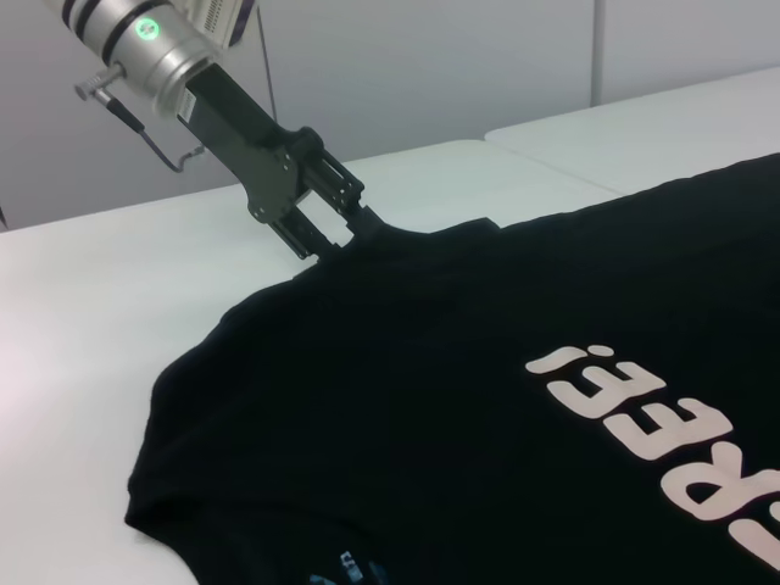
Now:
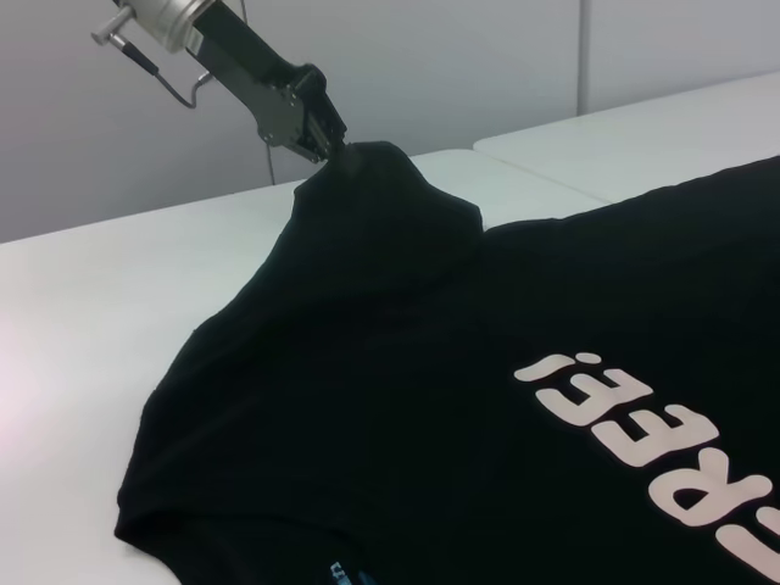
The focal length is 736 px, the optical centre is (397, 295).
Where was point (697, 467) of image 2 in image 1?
[710, 461]
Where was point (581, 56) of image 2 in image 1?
[595, 46]
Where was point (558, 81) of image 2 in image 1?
[571, 71]
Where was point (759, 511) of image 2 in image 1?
[773, 505]
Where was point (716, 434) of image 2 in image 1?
[729, 428]
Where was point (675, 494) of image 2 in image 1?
[688, 488]
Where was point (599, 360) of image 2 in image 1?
[611, 352]
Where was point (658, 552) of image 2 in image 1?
[670, 546]
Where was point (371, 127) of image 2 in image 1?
[381, 117]
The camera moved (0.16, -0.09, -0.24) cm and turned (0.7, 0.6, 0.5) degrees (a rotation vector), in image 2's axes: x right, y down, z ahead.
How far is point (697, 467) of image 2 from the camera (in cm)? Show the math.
In image 1: (710, 461)
Lens distortion: small
Without the rotation = (710, 461) rotated by (-0.7, -0.6, -0.5) degrees = (703, 467)
Disparity in x = 703 - 697 = 6 px, too small to triangulate
Depth by eye ≈ 32.4 cm
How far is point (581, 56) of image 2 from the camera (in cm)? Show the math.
In image 1: (595, 46)
Lens distortion: small
Without the rotation = (595, 46) rotated by (-0.7, -0.6, -0.5) degrees = (584, 55)
Disparity in x = 584 - 581 = 3 px, too small to triangulate
Depth by eye ≈ 94.1 cm
